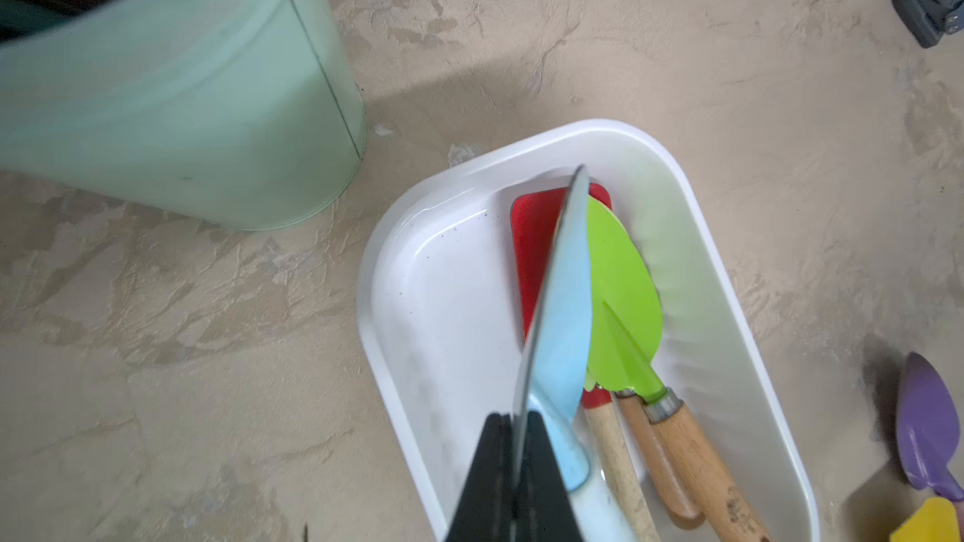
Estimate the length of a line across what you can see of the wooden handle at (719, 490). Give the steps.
True size ≈ 2.0 cm
Opposite edges: (699, 504), (734, 482)
Size in pixels = √((734 − 699)² + (504 − 482)²) = 41 px
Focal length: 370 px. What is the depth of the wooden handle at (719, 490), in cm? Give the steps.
Depth = focal length × true size ÷ size in pixels = 370 × 2.0 ÷ 41 = 18.0 cm
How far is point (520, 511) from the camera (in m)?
0.066
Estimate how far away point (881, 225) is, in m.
0.311
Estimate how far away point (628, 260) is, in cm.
22.1
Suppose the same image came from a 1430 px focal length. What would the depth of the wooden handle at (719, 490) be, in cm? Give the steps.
Depth = focal length × true size ÷ size in pixels = 1430 × 2.0 ÷ 41 = 69.8 cm
